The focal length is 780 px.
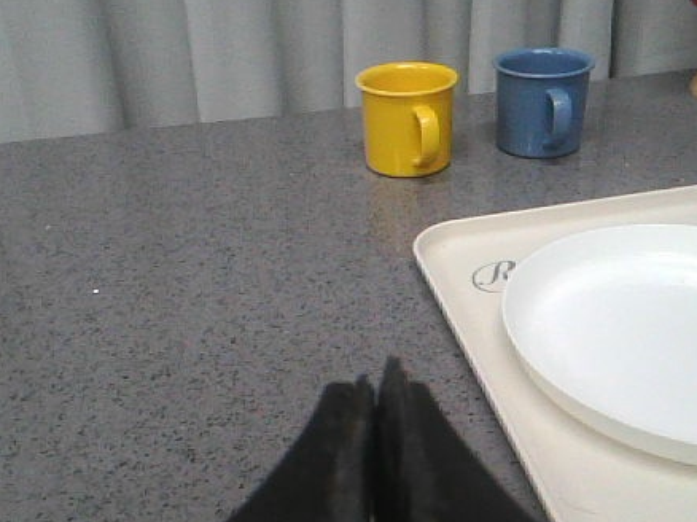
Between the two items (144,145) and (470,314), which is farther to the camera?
(144,145)

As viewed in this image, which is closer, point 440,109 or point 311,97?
point 440,109

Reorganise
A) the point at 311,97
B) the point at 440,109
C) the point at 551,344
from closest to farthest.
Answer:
the point at 551,344 → the point at 440,109 → the point at 311,97

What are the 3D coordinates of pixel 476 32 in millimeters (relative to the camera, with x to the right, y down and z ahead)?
(122, -217, 739)

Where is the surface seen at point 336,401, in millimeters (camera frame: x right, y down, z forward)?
(-2, 19, 108)

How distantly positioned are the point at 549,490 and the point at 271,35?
51.4 cm

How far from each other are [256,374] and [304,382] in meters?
0.025

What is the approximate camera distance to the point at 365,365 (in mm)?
387

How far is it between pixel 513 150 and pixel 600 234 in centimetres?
18.3

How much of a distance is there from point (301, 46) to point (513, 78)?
22.0 centimetres

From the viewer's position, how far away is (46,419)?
367 mm

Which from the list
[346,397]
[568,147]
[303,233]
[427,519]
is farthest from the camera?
[568,147]

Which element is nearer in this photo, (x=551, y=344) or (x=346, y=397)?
(x=346, y=397)

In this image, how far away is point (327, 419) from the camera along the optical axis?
10.3cm

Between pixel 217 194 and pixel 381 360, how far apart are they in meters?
0.242

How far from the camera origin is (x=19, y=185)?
24.15 inches

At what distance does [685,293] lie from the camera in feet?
1.377

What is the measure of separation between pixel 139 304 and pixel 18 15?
1.104 ft

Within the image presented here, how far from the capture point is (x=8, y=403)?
37.9 centimetres

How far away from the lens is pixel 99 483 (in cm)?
32.9

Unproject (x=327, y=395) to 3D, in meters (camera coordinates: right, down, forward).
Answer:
(-0.003, 0.019, 0.111)

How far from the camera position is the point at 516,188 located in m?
0.561

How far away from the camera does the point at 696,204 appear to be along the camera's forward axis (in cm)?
51.3
